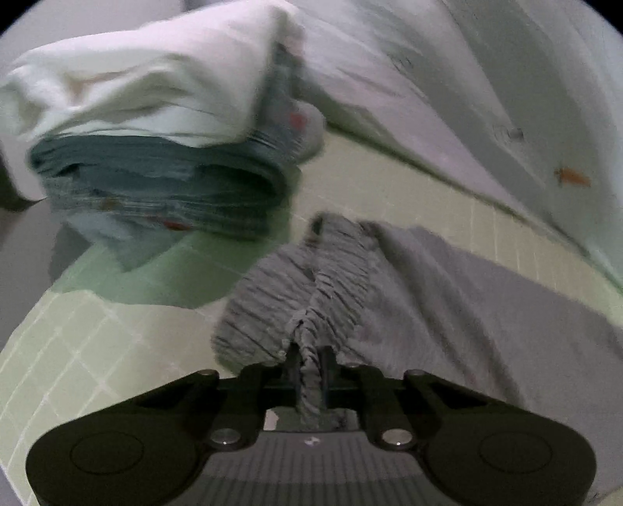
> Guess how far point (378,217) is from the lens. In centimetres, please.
32 centimetres
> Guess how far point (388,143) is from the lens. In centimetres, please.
39 centimetres
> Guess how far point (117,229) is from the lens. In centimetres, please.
23 centimetres
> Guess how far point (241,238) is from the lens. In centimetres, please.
27 centimetres
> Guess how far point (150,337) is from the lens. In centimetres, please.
21 centimetres
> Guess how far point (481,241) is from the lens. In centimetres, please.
32 centimetres
